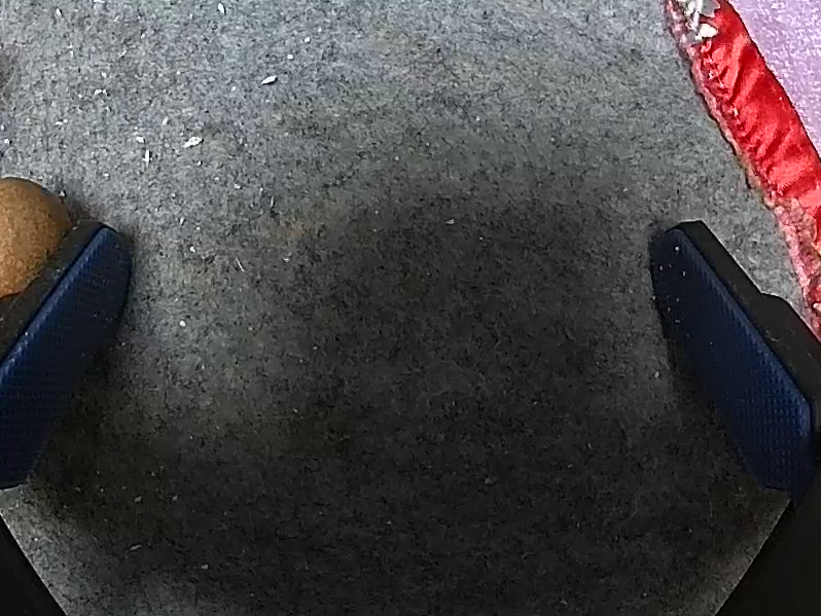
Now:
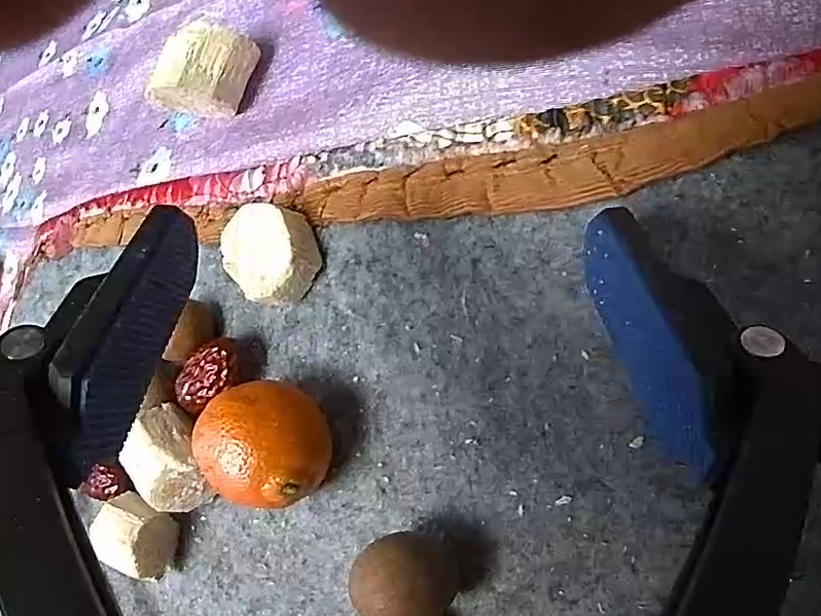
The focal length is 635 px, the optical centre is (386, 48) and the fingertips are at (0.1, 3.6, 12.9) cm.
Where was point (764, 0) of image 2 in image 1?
out of view
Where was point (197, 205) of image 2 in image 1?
out of view
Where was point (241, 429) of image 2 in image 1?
out of view
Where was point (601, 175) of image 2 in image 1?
out of view
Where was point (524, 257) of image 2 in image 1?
out of view
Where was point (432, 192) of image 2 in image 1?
out of view
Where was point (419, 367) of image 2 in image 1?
[57, 30]
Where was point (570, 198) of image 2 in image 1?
out of view
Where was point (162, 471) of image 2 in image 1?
out of view
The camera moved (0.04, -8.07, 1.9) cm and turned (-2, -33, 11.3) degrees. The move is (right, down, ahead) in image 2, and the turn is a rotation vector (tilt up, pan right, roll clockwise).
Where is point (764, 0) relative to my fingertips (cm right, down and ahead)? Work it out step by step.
Same point in image 1: out of view, so can't triangulate
Depth ~ 14.0 cm
Right of the camera ~ 9.6 cm
Down from the camera ~ -1.2 cm
From the fingertips = (right, down, depth) - fingertips = (9.6, -1.2, 14.0) - (0.1, 3.6, 12.9) = (9.5, -4.8, 1.1) cm
Between the fingers? no
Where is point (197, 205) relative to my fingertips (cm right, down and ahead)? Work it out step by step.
Same point in image 1: out of view, so can't triangulate
Depth ~ 21.0 cm
Right of the camera ~ -6.6 cm
Down from the camera ~ 5.5 cm
From the fingertips = (right, down, depth) - fingertips = (-6.6, 5.5, 21.0) - (0.1, 3.6, 12.9) = (-6.7, 1.9, 8.1) cm
Between the fingers? no
